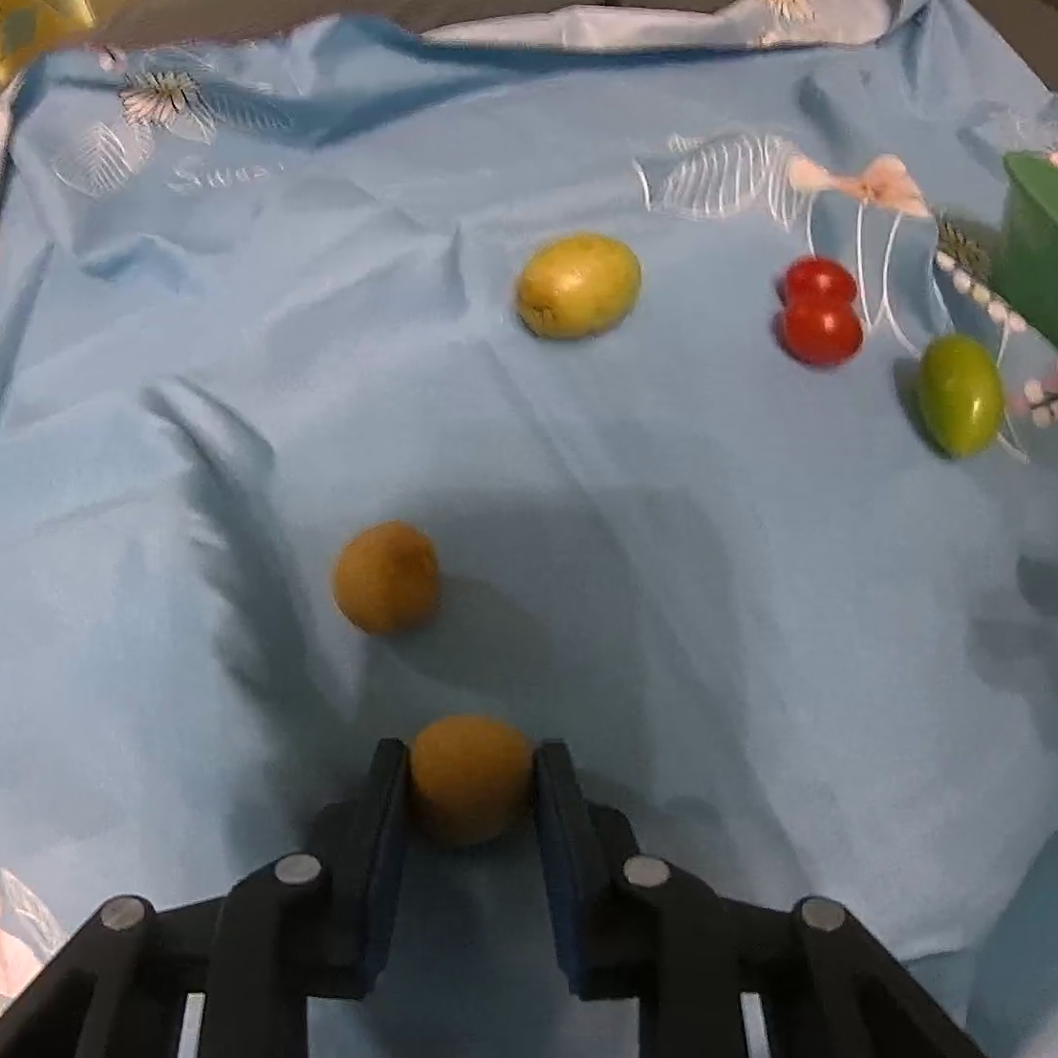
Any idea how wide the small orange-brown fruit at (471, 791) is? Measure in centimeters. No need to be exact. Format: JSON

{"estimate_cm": 2}

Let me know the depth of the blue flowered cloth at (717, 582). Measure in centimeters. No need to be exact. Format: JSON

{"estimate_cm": 14}

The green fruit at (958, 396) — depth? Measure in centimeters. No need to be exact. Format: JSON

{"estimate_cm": 13}

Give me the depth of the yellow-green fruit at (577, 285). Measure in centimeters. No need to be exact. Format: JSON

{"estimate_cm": 16}

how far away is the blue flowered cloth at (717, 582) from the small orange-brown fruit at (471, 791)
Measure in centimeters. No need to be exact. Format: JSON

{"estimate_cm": 8}

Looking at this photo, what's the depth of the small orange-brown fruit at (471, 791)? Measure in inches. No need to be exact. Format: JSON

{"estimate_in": 4}

